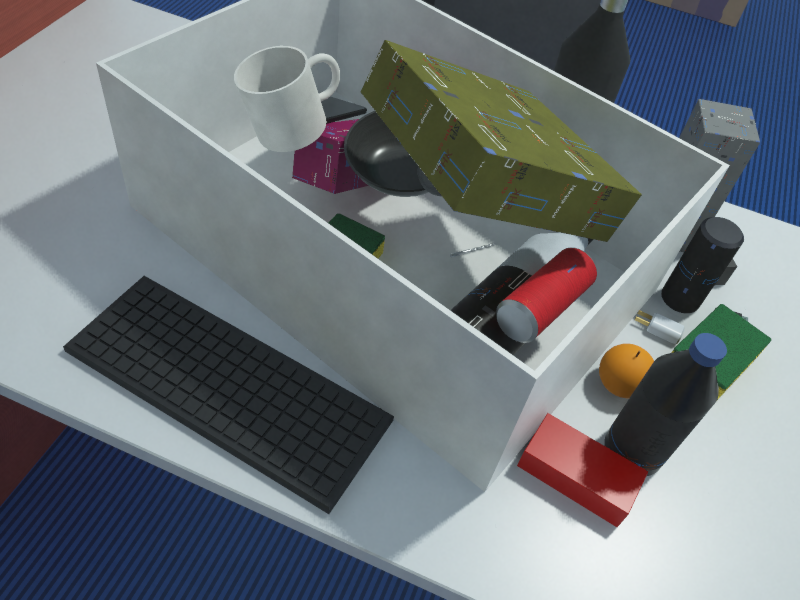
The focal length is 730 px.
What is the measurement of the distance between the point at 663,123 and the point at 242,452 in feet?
8.172

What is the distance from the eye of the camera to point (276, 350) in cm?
85.1

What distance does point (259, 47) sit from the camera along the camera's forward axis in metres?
1.000

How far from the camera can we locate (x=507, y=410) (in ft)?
2.185

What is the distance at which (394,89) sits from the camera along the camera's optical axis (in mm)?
767

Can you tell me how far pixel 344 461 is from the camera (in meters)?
0.767

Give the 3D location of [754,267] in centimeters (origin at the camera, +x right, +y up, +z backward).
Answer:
(50.5, 4.6, -104.4)

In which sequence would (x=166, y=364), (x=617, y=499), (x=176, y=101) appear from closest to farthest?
(x=617, y=499) < (x=166, y=364) < (x=176, y=101)

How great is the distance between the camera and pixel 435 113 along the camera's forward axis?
70.8 centimetres

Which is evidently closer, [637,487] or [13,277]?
[637,487]

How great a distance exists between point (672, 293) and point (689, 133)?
20.8 cm

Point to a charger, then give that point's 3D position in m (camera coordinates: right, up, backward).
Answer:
(662,327), at (0.333, -0.035, -0.929)

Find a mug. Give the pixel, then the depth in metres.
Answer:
(289, 105), 0.846 metres

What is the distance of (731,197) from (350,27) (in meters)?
1.919

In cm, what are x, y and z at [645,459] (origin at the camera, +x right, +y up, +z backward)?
(26.2, -17.0, -78.3)

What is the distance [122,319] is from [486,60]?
561 millimetres

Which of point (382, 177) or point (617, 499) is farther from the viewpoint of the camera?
point (382, 177)

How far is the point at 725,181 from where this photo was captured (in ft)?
3.098

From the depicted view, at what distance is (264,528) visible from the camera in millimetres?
1644
